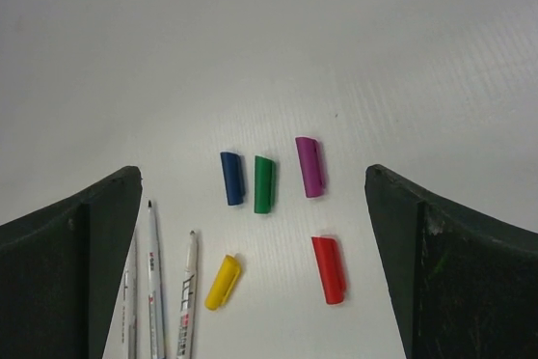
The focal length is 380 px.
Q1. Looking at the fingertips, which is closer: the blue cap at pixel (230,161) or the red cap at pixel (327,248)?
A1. red cap

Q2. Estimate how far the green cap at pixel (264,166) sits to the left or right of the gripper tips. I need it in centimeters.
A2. 0.8 right

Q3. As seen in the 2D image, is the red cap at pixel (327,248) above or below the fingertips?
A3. below

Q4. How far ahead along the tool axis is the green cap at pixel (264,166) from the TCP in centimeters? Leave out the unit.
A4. 7.2

